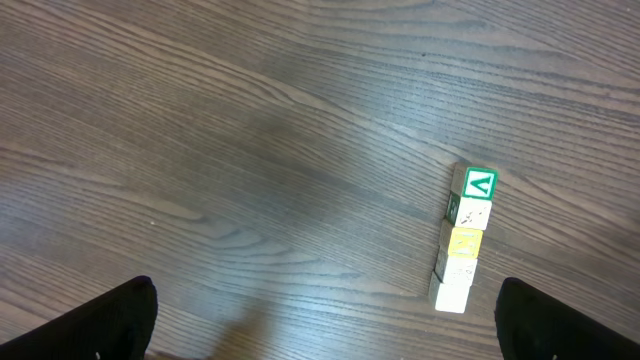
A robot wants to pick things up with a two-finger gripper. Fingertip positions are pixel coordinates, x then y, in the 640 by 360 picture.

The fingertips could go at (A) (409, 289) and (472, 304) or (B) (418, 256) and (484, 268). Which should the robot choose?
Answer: B

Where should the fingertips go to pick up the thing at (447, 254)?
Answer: [[420, 229], [497, 221]]

